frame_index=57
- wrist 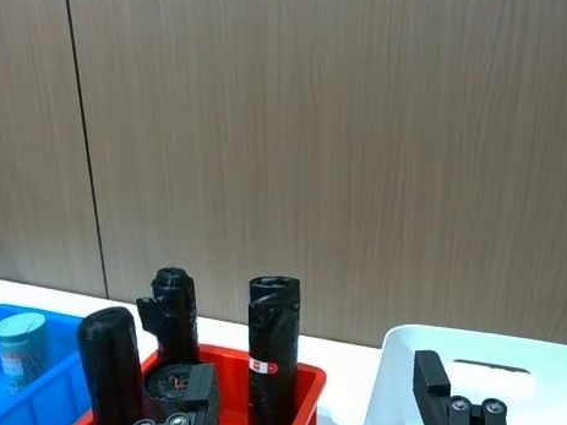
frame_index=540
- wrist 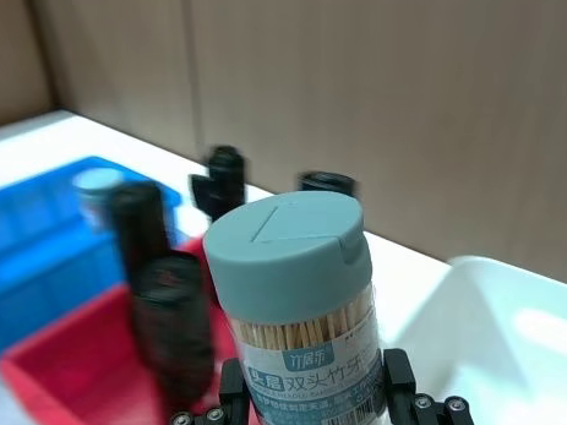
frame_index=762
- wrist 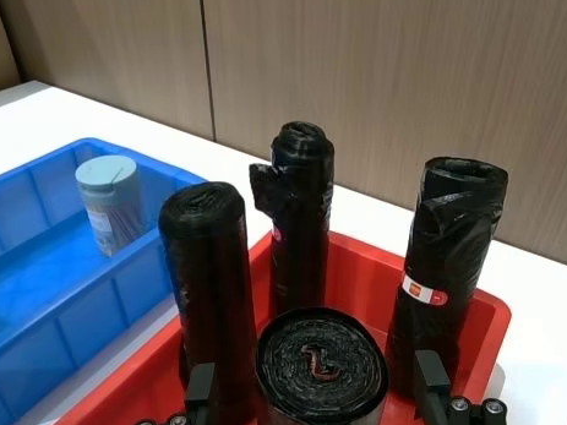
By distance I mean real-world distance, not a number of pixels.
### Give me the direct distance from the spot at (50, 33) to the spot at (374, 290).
Estimated: 24.6 inches.

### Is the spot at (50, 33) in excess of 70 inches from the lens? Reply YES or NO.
NO

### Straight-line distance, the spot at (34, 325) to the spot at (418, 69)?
Best guess: 14.4 inches.

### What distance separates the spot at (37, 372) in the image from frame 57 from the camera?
Somewhere near 20.5 inches.

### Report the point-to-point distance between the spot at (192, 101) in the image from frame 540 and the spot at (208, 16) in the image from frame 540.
Around 5.1 inches, point to point.

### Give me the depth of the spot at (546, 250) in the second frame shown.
Maybe 18.5 inches.

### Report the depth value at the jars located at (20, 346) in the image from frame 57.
Roughly 19.8 inches.

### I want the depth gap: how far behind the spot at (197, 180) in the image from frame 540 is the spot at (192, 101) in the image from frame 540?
Roughly 11.5 inches.

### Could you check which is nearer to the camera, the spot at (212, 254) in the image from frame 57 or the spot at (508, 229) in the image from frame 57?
The spot at (508, 229) in the image from frame 57, I think.

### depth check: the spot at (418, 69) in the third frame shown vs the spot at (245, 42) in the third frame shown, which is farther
Farther: the spot at (245, 42) in the third frame shown

